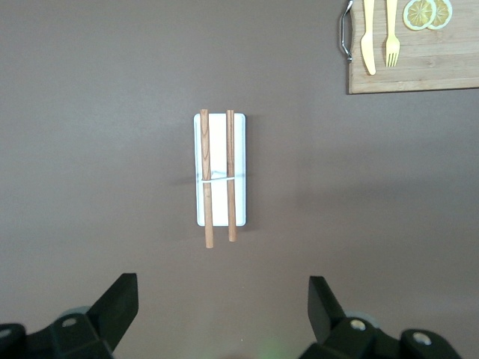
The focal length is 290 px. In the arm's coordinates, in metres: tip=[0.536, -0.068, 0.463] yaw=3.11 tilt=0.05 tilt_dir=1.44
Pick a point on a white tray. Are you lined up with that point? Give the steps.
White tray: at (221, 168)
Spot straight below the gripper: (238, 184)
Offset right in the image: about -0.034 m
Offset up in the image: about 0.033 m
Image right, in the arm's axes = (cos(yaw), sin(yaw)) = (cos(3.11), sin(3.11)) = (-1.000, 0.032)
Image up, in the arm's axes = (-sin(yaw), cos(yaw)) = (-0.032, -1.000)
Move = offset right * image right + offset up * image up = -0.034 * (-1.000, 0.032) + 0.033 * (-0.032, -1.000) = (0.033, -0.034) m
Goal = tip + move = (0.536, -0.068) + (0.033, -0.034) = (0.569, -0.102) m
Distance to move = sqrt(0.033^2 + (-0.034)^2) = 0.047 m
Lined up (within 0.02 m)? 0.047 >= 0.02, so no
